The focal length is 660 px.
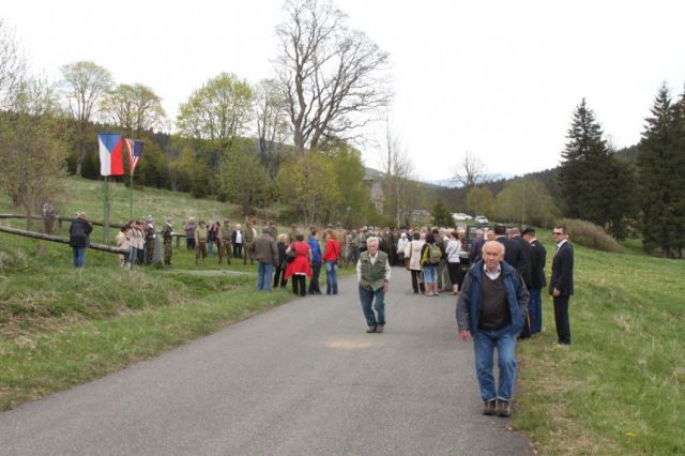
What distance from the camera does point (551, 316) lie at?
14094mm

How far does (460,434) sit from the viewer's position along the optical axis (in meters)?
5.96

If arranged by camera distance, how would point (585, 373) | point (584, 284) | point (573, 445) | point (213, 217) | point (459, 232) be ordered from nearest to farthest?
point (573, 445) → point (585, 373) → point (459, 232) → point (584, 284) → point (213, 217)

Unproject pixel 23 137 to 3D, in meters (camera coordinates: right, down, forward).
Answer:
(-10.44, -2.96, 21.72)

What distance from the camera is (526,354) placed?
32.1ft

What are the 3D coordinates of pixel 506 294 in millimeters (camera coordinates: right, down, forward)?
(1678, 683, 6785)

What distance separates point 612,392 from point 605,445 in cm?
212

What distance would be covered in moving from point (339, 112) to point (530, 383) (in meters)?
43.1

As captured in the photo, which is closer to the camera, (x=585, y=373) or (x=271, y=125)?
(x=585, y=373)

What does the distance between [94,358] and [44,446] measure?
352 centimetres

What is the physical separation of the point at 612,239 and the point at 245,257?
42086mm

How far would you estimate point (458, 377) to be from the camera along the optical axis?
329 inches

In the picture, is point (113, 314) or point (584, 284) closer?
point (113, 314)

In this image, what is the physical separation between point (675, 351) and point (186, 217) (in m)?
36.7

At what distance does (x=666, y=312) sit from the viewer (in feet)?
69.9

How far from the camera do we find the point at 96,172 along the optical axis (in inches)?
2835

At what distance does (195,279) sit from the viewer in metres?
18.2

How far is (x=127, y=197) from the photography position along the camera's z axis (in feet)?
173

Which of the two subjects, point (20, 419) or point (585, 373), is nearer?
point (20, 419)

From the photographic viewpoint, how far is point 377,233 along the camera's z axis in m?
29.3

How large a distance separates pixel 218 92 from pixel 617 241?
41557 millimetres

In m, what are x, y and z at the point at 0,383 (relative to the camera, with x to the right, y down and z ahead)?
(-3.82, 1.74, 7.41)

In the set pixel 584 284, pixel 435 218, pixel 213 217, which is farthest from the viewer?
pixel 435 218
